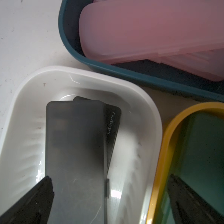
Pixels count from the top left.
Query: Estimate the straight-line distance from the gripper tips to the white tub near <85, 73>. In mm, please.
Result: 100mm
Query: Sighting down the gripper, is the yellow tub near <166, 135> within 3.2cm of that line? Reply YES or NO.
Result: NO
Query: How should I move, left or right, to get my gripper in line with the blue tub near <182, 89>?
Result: right
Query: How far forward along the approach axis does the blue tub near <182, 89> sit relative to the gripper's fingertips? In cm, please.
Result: 5.9cm
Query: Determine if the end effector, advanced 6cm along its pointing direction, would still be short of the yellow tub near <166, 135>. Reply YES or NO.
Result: NO
